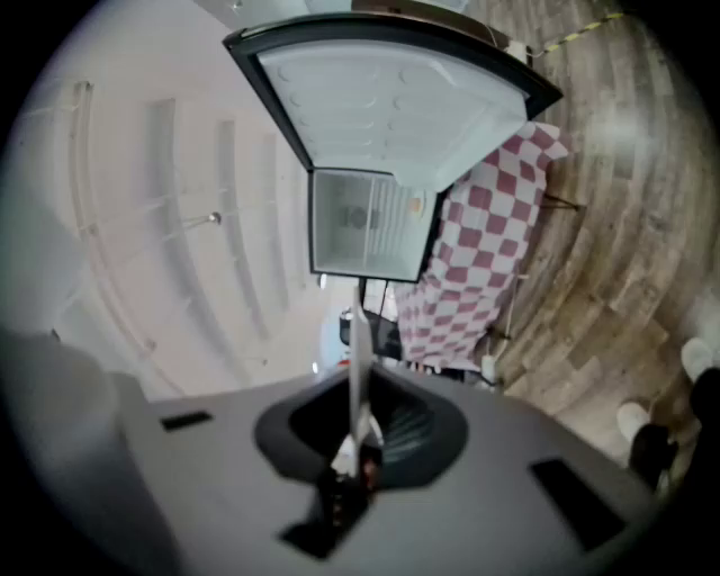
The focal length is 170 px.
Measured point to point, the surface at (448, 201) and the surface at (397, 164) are 8.7 inches apart.
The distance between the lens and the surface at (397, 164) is 15.0 inches.
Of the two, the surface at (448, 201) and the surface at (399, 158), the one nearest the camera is the surface at (399, 158).
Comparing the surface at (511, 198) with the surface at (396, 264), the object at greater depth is the surface at (396, 264).
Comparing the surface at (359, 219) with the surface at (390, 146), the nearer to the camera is the surface at (390, 146).
